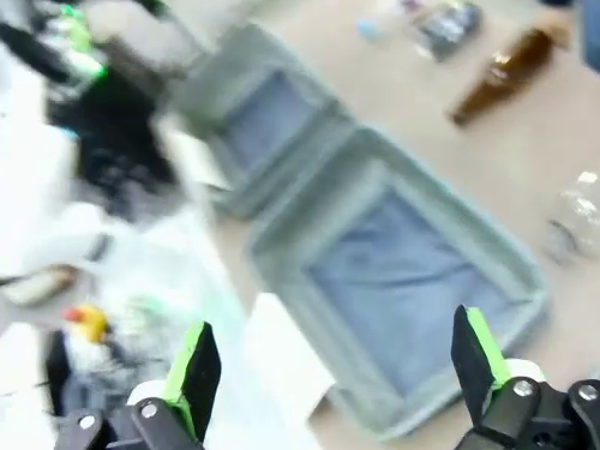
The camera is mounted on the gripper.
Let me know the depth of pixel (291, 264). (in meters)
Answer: Around 0.558 meters
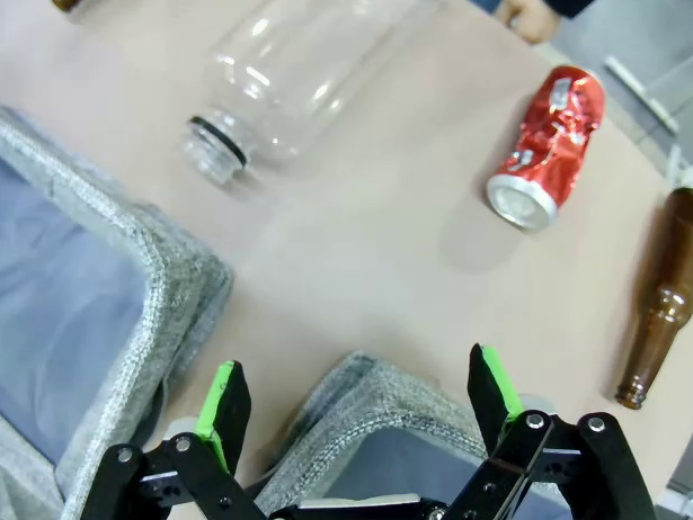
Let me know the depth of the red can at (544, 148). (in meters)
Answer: Around 0.237 meters
